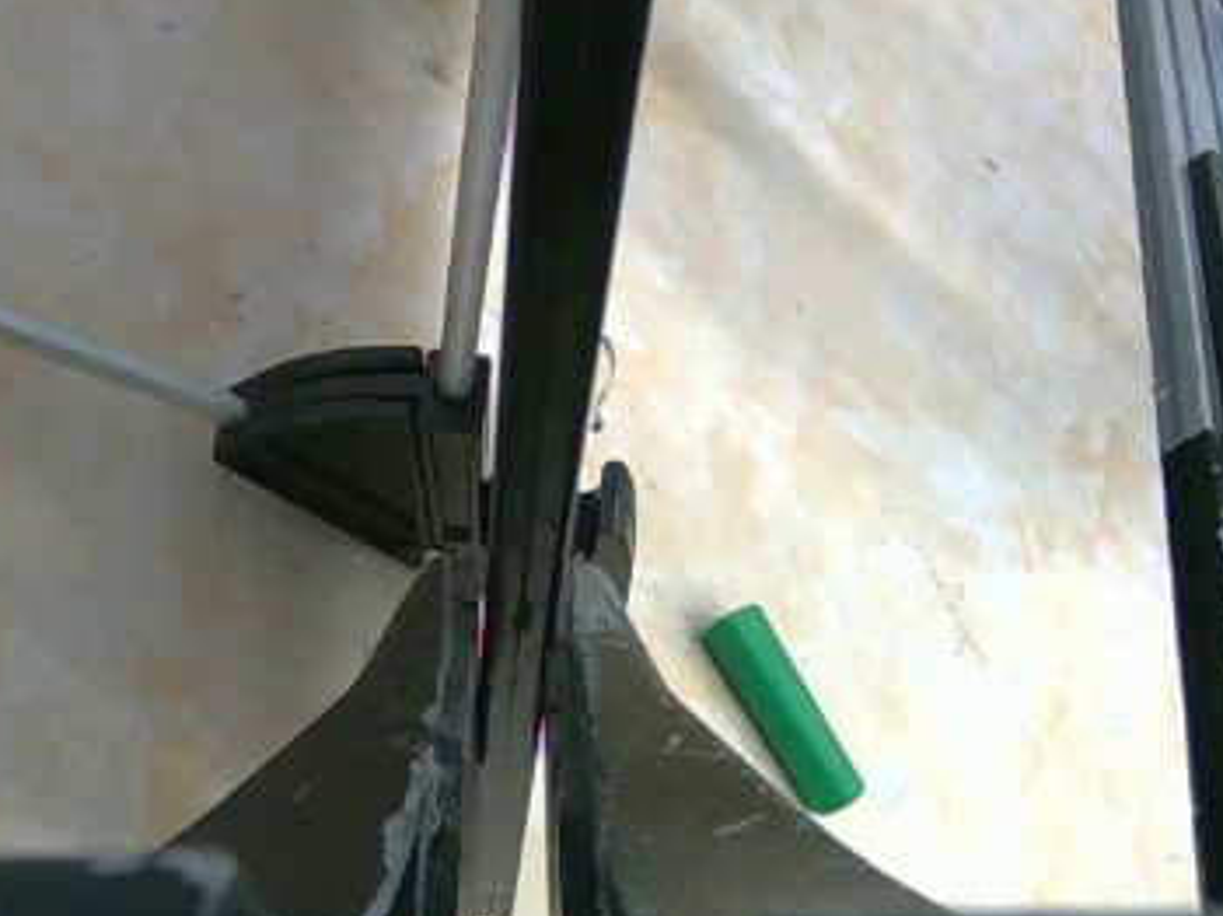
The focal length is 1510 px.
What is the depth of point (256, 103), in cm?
27.3
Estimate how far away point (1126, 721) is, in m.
0.380
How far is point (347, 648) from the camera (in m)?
0.230
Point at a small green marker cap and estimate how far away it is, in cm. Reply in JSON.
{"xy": [742, 641], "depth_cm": 28.2}
